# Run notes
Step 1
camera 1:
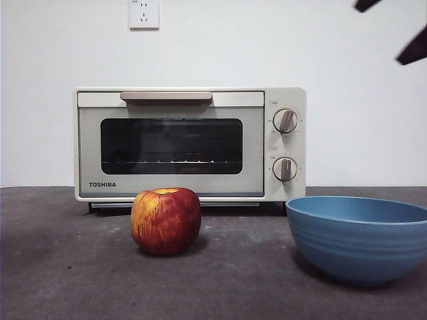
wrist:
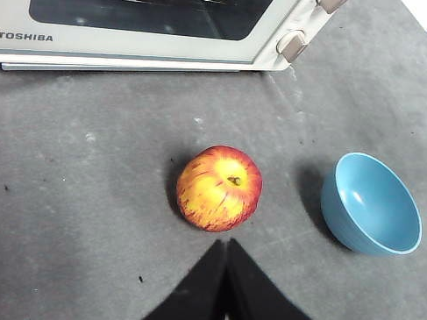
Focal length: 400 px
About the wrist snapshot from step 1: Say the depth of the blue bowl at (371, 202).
Maybe 48.4 cm.
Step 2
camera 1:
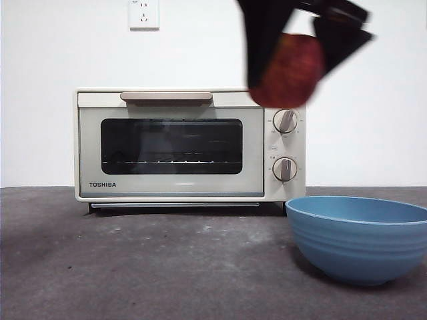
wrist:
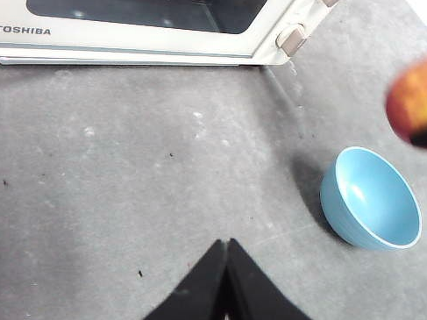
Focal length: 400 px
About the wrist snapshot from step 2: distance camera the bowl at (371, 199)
48.4 cm.
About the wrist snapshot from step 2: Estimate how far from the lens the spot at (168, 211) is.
I'd say 36.4 cm.
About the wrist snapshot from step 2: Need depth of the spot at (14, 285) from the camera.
27.8 cm, roughly.
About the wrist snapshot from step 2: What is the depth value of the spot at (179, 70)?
47.1 cm.
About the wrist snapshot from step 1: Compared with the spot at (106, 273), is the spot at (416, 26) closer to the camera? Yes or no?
no
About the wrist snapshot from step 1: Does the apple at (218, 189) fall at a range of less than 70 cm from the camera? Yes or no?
yes
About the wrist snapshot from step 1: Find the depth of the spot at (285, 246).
It's roughly 41.1 cm from the lens.
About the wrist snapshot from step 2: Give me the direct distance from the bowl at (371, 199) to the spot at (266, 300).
Around 44.1 cm.
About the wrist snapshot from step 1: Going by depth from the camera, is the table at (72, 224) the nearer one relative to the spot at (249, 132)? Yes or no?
yes
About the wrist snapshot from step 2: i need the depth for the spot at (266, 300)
I'd say 8.2 cm.
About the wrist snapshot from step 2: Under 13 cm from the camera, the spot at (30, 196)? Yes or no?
no
